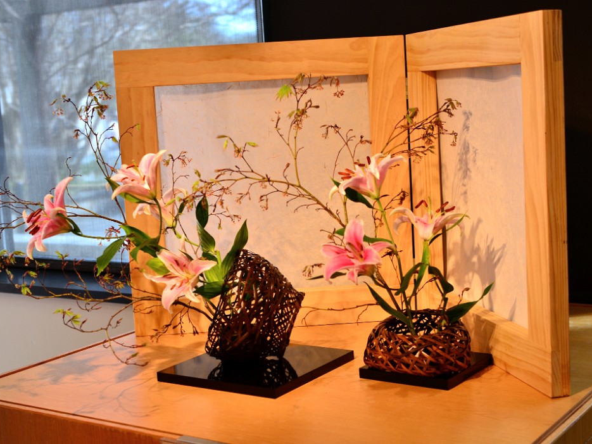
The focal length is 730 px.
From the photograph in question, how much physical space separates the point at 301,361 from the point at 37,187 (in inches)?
61.5

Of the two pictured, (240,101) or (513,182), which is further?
(240,101)

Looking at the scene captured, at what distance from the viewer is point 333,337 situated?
1301 millimetres

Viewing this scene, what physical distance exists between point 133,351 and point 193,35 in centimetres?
106

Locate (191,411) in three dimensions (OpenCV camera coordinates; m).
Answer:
(-0.14, 0.25, 0.99)

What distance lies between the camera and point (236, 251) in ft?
3.68

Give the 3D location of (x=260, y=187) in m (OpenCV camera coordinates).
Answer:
(-0.06, -0.06, 1.34)

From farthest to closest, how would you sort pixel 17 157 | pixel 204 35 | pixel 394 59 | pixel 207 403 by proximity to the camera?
pixel 17 157 > pixel 204 35 > pixel 394 59 > pixel 207 403

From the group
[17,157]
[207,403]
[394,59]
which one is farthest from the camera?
[17,157]

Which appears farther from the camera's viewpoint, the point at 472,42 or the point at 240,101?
the point at 240,101

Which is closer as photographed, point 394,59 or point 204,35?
point 394,59

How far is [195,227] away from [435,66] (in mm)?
519

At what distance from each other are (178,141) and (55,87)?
45.3 inches

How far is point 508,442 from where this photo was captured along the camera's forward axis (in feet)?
2.72

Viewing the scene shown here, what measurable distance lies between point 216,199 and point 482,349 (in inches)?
21.0

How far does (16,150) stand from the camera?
96.1 inches

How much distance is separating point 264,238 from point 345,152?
0.71 ft

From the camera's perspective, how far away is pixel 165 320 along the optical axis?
138 cm

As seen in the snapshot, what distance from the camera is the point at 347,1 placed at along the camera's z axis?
5.60ft

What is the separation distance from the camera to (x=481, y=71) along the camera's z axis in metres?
1.10

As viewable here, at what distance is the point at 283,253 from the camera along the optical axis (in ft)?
4.45

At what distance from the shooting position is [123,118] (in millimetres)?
1331

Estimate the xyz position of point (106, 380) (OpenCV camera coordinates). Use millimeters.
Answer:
(-296, 247, 1152)
